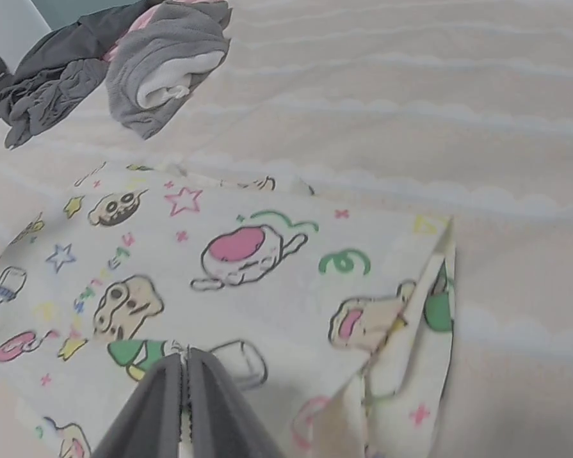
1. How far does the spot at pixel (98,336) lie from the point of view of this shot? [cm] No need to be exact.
14 centimetres
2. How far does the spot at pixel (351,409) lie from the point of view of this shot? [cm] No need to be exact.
11 centimetres
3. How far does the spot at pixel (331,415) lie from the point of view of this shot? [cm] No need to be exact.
11 centimetres
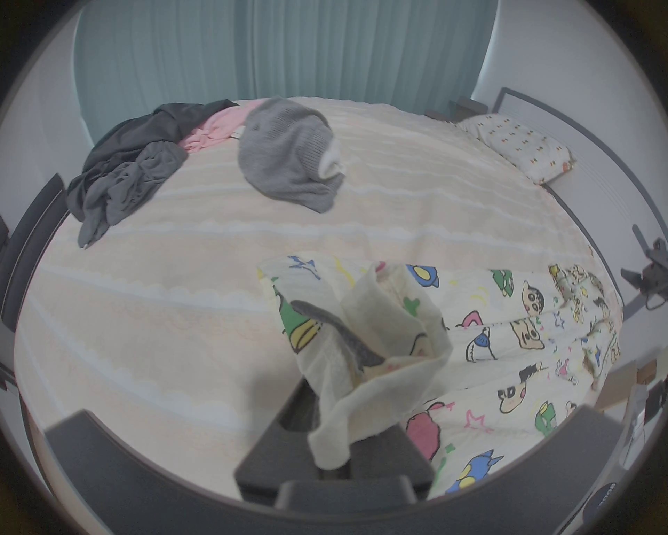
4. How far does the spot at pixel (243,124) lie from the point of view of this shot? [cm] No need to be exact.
31 centimetres
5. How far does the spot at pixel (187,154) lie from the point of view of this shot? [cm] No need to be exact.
27 centimetres
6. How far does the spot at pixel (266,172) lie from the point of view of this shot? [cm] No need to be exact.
17 centimetres
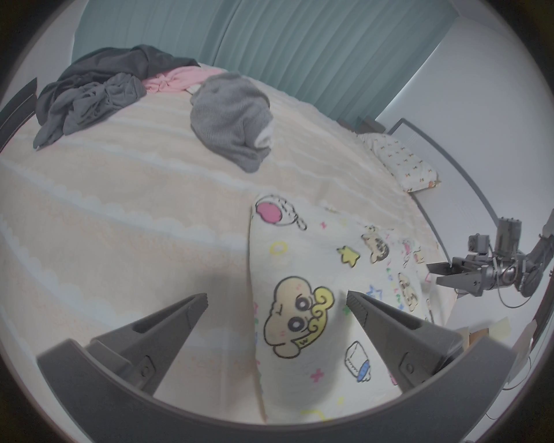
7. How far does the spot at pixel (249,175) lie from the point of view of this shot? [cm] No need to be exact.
19 centimetres
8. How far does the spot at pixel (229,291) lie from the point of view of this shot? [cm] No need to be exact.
10 centimetres
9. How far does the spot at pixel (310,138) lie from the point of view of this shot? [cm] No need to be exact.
40 centimetres
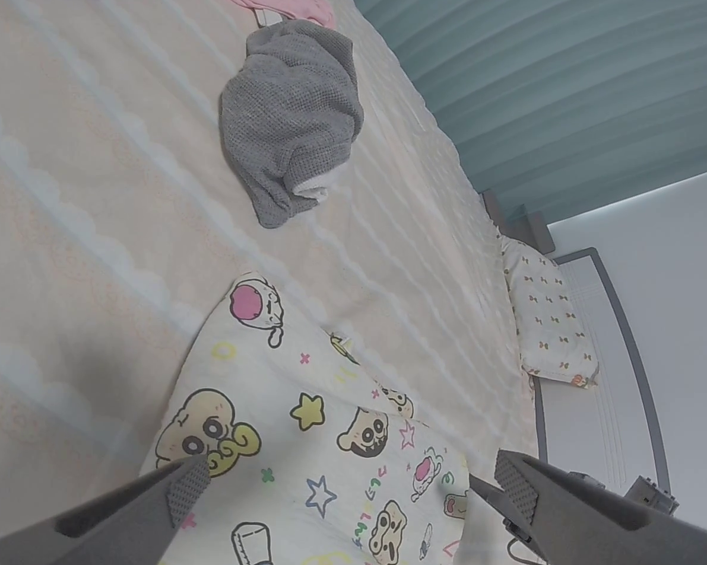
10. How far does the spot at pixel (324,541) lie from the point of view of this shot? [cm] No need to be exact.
14 centimetres
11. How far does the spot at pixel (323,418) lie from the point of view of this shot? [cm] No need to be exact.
17 centimetres
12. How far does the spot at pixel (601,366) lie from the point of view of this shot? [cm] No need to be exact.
100 centimetres
